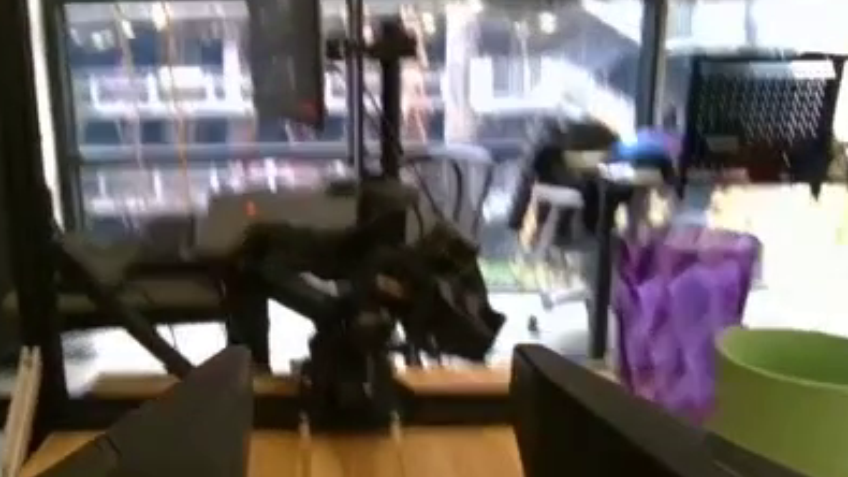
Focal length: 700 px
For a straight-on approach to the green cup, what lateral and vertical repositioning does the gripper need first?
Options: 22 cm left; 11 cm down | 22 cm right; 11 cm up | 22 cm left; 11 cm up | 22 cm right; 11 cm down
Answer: 22 cm right; 11 cm down
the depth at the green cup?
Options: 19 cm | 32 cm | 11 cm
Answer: 32 cm
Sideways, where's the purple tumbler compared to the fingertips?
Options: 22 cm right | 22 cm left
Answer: 22 cm right
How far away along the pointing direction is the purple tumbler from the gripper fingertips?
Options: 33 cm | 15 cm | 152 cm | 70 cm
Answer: 33 cm
